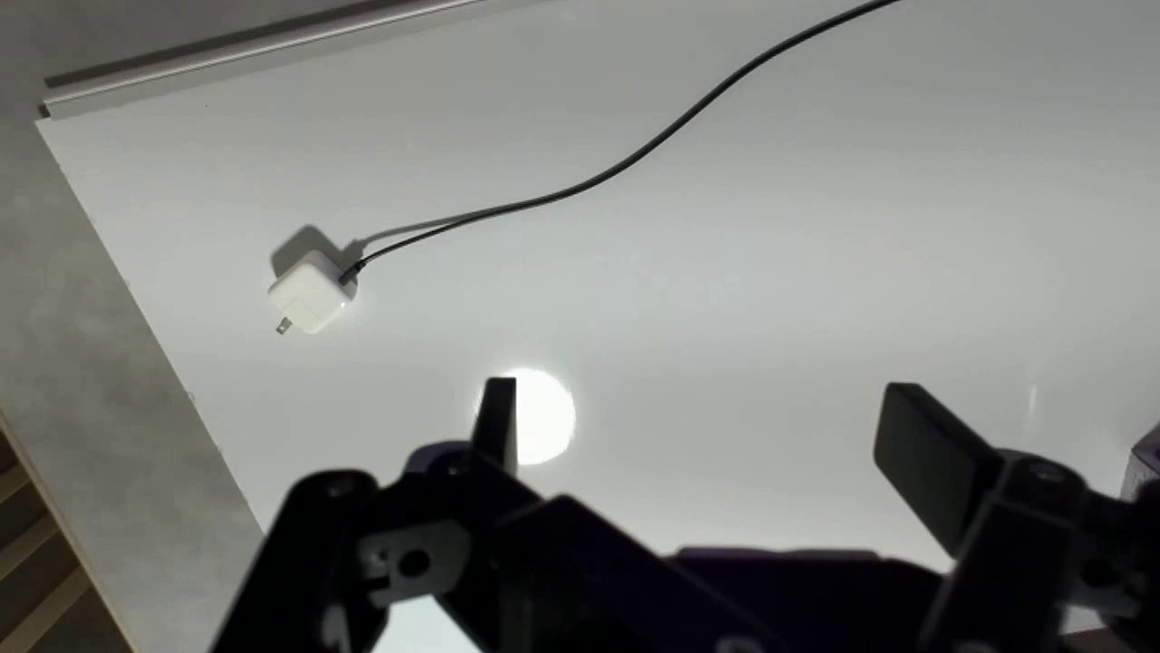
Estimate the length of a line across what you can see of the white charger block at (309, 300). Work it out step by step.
True size ~ 4.5 cm
Edges: (282, 273), (330, 321)
Size in pixels = sqrt((330 - 282)**2 + (321 - 273)**2) = 68 px
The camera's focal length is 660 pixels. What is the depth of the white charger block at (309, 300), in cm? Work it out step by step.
Distance = focal length * true size / size in pixels = 660 * 4.5 / 68 = 43.7 cm
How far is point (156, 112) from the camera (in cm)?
43.9
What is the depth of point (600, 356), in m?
0.543
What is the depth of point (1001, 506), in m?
0.097
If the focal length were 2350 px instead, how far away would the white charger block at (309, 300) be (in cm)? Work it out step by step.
Distance = focal length * true size / size in pixels = 2350 * 4.5 / 68 = 155.5 cm
